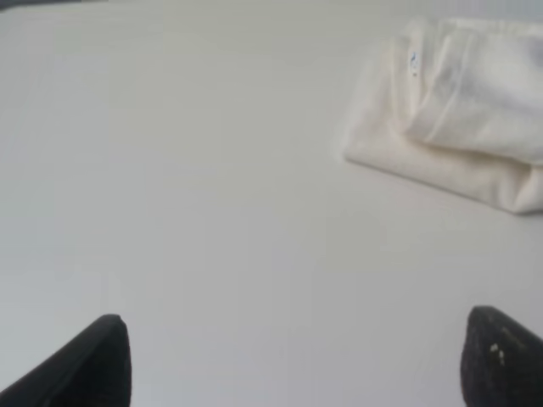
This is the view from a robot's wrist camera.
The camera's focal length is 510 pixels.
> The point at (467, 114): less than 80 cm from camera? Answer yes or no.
yes
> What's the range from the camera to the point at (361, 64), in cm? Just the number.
53.4
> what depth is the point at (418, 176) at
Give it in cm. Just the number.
45.4
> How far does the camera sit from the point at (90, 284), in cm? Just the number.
40.4
